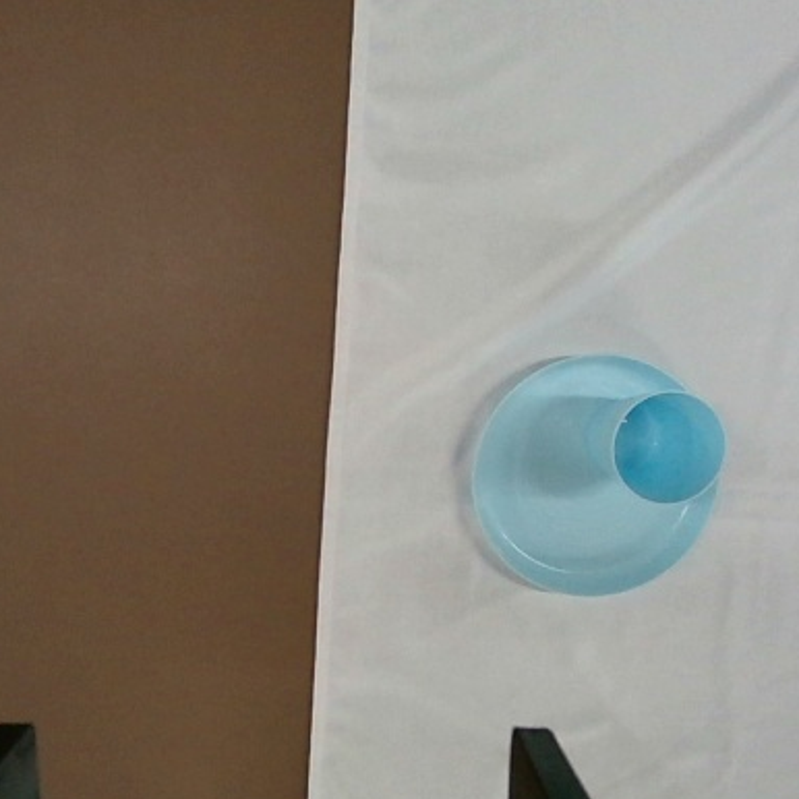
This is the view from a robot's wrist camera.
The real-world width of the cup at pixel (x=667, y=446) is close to 10.3 cm.
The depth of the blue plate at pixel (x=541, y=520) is 62.1 cm.
